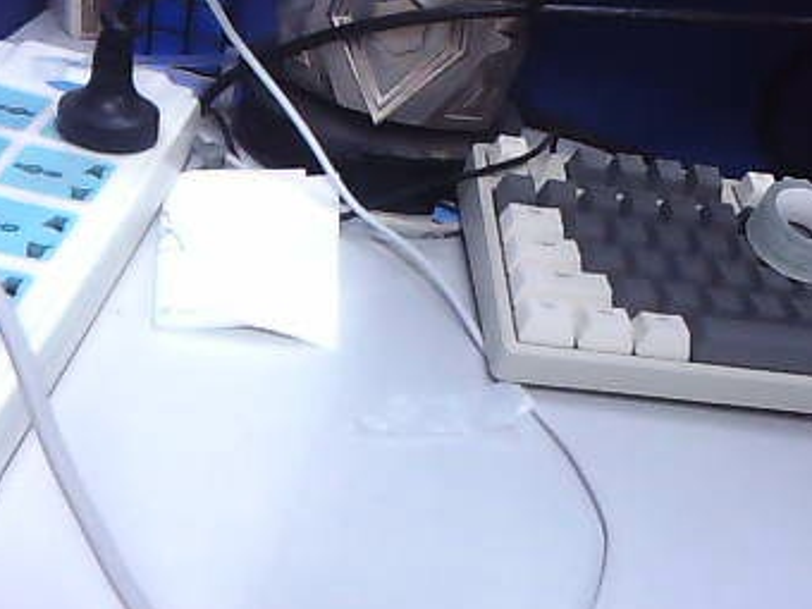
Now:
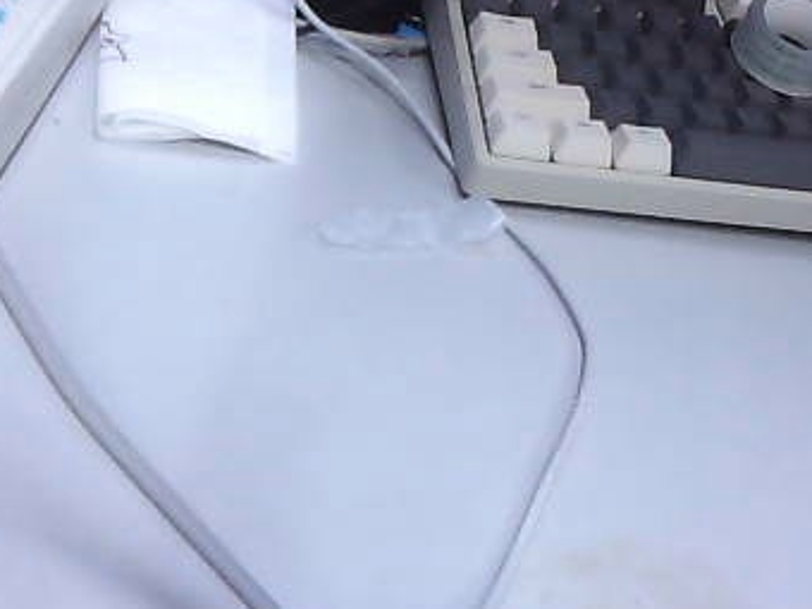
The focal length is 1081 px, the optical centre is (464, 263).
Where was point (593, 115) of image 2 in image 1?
[615, 303]
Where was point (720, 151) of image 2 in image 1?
[736, 338]
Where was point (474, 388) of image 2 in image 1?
[500, 577]
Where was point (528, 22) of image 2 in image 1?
[555, 212]
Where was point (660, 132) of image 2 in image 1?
[678, 319]
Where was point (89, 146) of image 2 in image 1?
[147, 335]
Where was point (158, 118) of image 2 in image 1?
[211, 307]
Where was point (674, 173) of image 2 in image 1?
[692, 359]
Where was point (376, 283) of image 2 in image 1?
[408, 469]
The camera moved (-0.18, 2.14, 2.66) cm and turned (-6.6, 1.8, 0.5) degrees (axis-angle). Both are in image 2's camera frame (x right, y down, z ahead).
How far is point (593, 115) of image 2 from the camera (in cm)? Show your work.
Match in image 1: (615, 303)
Lens distortion: small
With the camera's turn undone = (615, 303) rotated by (6.6, -1.8, -0.5) degrees = (581, 177)
Parallax in y = 177 - 115 = 62 px
Pixels from centre = 177 - 263 = -86 px
Depth = (focal length * move down - pixels from centre * move ahead) / parallax = (1081 * 2.14 - (-86) * 2.66) / 62 = (2313.34 - (-228.76)) / 62 = 2542.1 / 62 = 41.0 cm
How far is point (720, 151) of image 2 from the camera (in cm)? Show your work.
Match in image 1: (736, 338)
Lens distortion: small
With the camera's turn undone = (736, 338) rotated by (6.6, -1.8, -0.5) degrees = (700, 211)
Parallax in y = 211 - 151 = 60 px
Pixels from centre = 211 - 263 = -52 px
Depth = (focal length * move down - pixels from centre * move ahead) / parallax = (1081 * 2.14 - (-52) * 2.66) / 60 = (2313.34 - (-138.32)) / 60 = 2451.66 / 60 = 40.9 cm
